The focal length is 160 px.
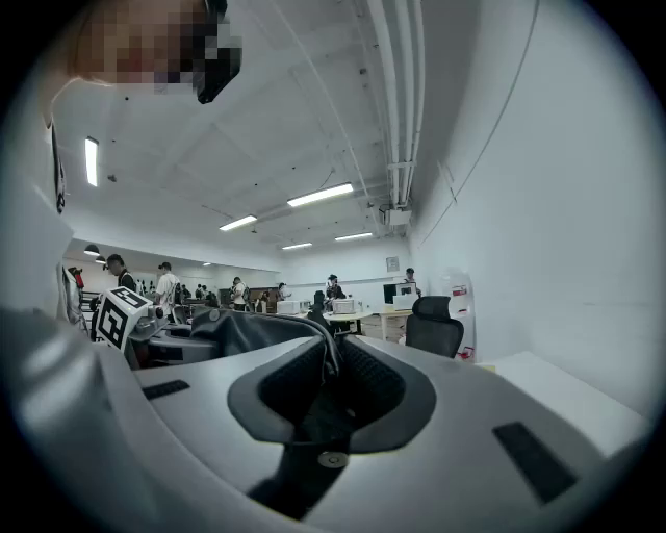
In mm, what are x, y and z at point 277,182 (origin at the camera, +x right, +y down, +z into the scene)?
(-1391, -1974, 3542)

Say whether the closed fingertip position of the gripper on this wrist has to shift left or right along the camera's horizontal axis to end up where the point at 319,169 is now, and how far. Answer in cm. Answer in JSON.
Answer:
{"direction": "left", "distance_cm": 28.9}

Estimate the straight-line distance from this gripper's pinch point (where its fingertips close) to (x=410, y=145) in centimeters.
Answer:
223.5

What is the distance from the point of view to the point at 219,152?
2293 mm

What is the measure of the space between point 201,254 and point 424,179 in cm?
663.2

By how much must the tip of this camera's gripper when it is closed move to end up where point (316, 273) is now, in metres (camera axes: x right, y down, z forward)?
(-0.682, 0.417, 6.420)

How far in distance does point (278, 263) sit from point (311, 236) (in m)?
2.081

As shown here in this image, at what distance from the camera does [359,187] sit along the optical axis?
367.8cm

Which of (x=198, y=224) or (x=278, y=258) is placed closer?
(x=198, y=224)

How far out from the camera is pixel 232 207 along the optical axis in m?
4.359

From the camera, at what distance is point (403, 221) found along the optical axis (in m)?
4.225

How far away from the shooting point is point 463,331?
804 mm

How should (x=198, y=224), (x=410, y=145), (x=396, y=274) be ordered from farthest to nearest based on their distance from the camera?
1. (x=396, y=274)
2. (x=198, y=224)
3. (x=410, y=145)

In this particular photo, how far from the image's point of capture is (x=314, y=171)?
325.7cm

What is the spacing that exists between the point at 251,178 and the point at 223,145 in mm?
1105

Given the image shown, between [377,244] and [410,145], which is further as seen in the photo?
[377,244]

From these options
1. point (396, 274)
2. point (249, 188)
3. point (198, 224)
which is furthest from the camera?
point (396, 274)

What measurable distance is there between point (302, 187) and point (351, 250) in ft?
11.178

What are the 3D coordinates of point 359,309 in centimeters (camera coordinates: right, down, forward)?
(55.6, 101.2, 322.4)

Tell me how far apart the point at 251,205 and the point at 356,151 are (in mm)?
3482

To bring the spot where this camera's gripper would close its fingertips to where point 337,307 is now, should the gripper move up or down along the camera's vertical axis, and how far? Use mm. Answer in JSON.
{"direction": "down", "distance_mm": 892}

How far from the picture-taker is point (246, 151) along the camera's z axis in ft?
7.993

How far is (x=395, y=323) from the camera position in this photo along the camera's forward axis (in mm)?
5067

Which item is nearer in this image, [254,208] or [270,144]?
[270,144]

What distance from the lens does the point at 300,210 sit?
447.0cm

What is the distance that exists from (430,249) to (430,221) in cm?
62.3

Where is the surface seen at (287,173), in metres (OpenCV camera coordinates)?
(-1.042, -2.030, 3.240)
